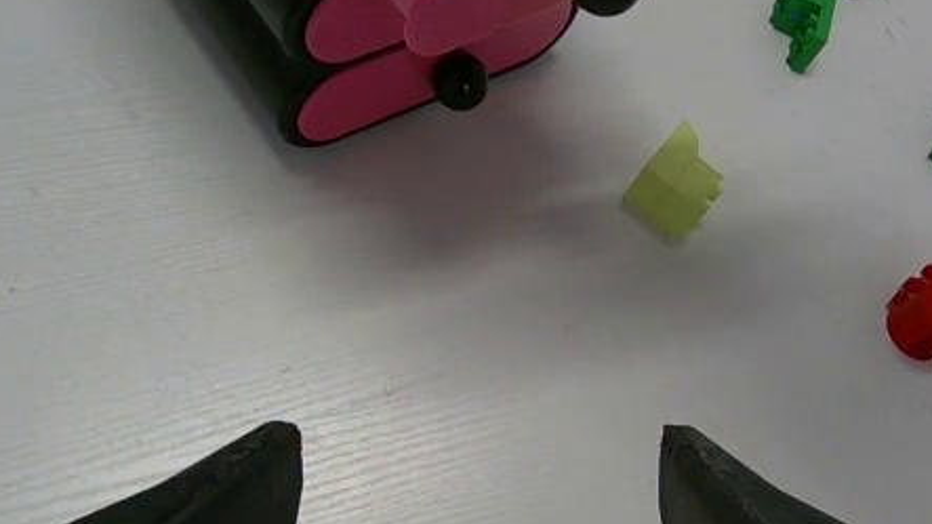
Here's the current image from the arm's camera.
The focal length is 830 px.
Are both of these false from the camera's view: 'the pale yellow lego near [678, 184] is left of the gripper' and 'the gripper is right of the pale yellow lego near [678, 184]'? Yes
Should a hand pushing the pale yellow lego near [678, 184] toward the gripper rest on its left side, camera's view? No
